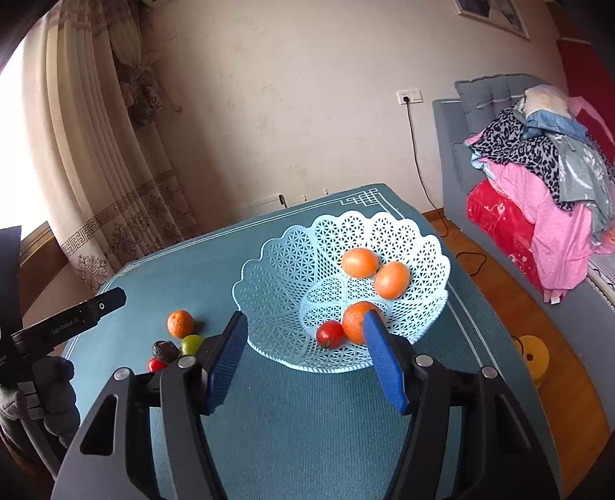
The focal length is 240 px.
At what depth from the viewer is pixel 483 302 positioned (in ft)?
0.66

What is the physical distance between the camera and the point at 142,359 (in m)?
0.26

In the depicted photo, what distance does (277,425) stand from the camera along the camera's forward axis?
167 millimetres

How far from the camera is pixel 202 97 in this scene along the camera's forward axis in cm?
107.2

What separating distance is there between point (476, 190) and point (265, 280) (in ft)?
4.64

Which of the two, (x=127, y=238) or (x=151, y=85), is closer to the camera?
(x=127, y=238)

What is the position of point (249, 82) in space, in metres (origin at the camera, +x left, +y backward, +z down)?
(0.318, -1.064, -0.980)

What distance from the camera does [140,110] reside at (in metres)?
0.86

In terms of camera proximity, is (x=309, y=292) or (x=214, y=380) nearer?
(x=214, y=380)

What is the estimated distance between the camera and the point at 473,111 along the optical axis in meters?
0.98

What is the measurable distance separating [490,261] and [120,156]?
2.03m

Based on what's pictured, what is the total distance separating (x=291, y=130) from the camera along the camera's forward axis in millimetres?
1244

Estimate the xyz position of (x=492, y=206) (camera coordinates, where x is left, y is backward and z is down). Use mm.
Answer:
(-1032, -978, -263)

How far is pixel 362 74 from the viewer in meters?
1.07

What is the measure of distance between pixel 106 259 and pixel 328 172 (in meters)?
1.26

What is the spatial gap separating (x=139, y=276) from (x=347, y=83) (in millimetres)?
1392

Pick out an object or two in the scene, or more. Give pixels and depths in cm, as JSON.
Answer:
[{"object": "red tomato", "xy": [330, 334], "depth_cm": 20.5}, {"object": "light-blue lattice basket", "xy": [284, 265], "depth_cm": 30.1}]
